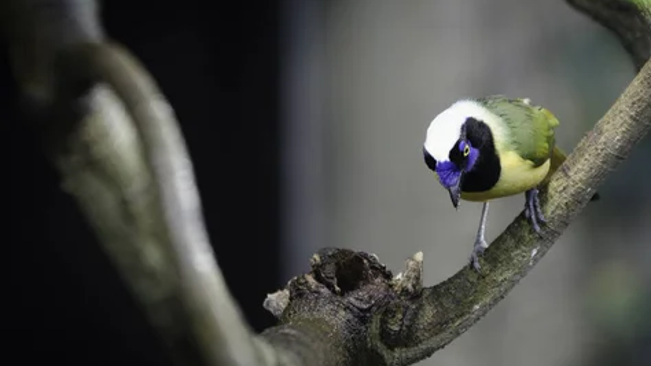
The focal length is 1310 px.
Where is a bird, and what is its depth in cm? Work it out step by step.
Pixel: (493, 156)
Edge pixels: (448, 108), (545, 222)
Apparent size = √((545 − 448)² + (222 − 108)²) = 150 px
True size ≈ 10.3 cm
Depth = focal length × true size / apparent size = 1310 × 10.3 / 150 = 90.0 cm
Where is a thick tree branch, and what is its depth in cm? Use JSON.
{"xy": [561, 204], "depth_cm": 83.8}
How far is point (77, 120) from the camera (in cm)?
61.7
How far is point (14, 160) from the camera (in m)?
1.127
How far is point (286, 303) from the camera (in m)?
0.879
